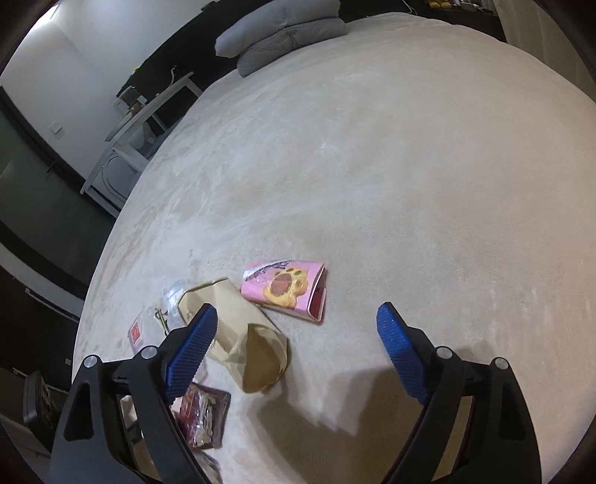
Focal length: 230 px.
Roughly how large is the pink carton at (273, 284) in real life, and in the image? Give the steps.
Physical size ≈ 6.4 cm
Opposite edges: (243, 279), (325, 293)
Apparent size = √((325 − 243)² + (293 − 279)²) = 83 px
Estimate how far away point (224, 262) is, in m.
0.238
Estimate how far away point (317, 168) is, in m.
0.240
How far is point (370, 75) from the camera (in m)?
0.317
